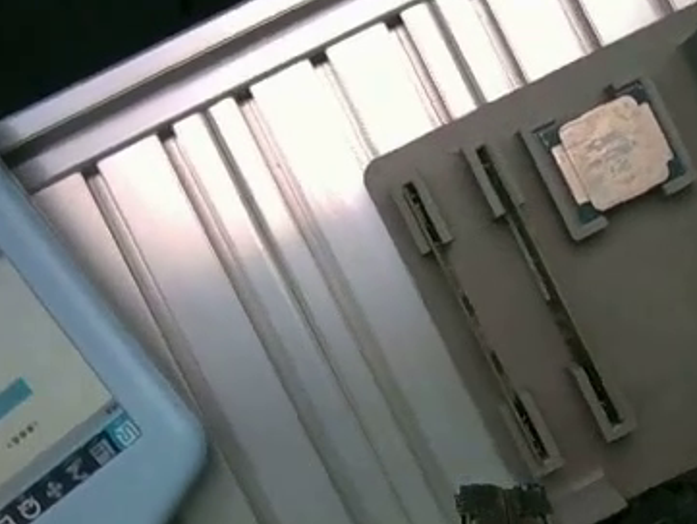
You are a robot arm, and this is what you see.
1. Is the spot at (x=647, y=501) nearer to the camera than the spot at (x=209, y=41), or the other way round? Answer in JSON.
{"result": "spot at (x=647, y=501)"}
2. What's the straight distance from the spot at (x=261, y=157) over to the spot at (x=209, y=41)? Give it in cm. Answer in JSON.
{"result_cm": 6.0}
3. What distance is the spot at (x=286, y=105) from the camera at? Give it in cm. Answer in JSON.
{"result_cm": 36.9}
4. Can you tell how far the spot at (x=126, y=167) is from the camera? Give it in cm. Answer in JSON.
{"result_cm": 37.5}
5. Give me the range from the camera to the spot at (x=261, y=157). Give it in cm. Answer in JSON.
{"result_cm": 37.0}
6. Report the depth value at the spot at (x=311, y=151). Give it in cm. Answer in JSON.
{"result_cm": 36.7}
